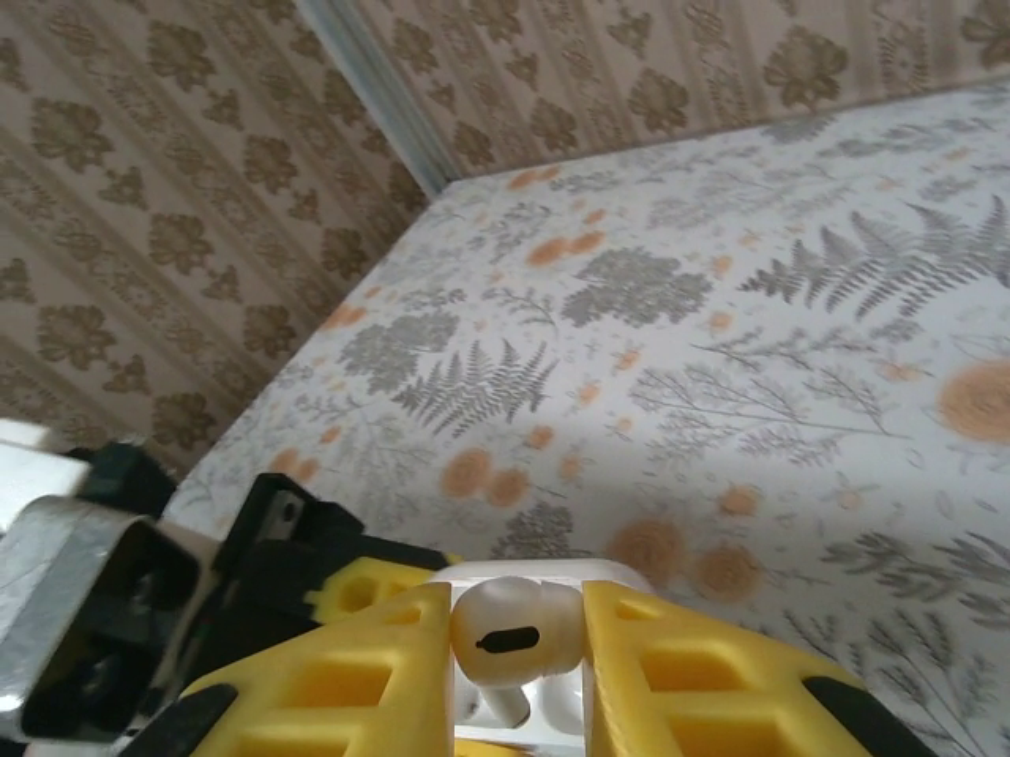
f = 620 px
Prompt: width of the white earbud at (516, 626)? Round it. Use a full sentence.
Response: Side to side, the width of the white earbud at (516, 626) is about 2 centimetres.

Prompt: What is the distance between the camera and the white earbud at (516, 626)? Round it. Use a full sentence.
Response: Looking through the camera, the white earbud at (516, 626) is about 8 centimetres away.

